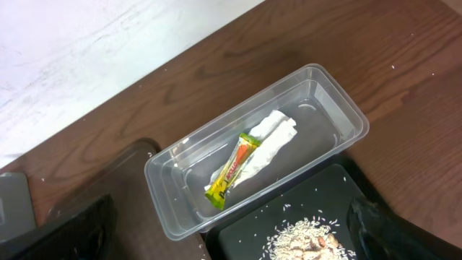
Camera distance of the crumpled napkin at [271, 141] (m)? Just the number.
0.411
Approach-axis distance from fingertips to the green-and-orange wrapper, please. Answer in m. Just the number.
0.268
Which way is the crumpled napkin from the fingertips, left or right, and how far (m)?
right by 0.072
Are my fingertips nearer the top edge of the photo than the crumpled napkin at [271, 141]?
no
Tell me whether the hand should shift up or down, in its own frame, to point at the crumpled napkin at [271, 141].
down
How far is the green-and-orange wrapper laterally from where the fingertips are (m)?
right by 0.005
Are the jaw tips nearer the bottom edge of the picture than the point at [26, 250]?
no
